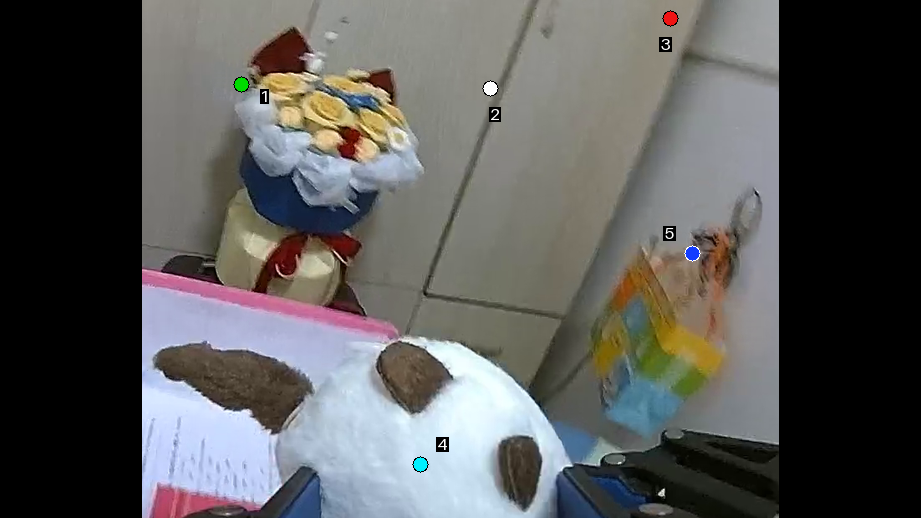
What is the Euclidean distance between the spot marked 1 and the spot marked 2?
42.4 cm
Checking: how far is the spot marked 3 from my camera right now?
112.1 cm
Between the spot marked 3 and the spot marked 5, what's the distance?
48.3 cm
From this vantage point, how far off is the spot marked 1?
92.9 cm
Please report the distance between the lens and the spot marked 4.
12.8 cm
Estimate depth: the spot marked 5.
99.7 cm
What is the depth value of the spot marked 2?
107.6 cm
